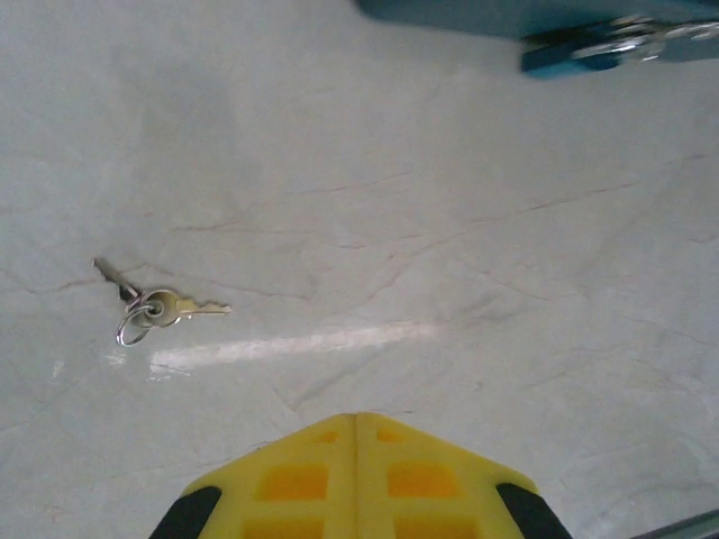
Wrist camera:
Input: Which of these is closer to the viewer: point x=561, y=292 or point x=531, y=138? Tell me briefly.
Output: Point x=531, y=138 is closest.
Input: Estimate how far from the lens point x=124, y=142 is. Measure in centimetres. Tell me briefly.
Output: Estimated at 13.6 cm.
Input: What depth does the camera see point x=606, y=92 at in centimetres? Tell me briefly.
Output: It's roughly 18.9 cm from the lens.
